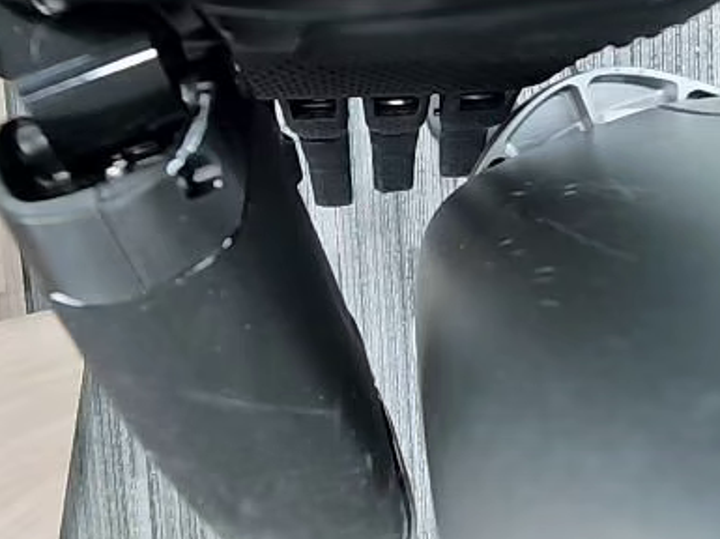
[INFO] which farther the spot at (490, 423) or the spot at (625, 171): spot at (625, 171)
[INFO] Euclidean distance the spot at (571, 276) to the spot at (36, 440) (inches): 27
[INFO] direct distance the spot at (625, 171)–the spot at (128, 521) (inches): 29
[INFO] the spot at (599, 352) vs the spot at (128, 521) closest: spot at (599, 352)
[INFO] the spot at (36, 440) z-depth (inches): 25
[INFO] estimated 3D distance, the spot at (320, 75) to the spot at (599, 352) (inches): 3
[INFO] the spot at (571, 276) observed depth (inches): 4
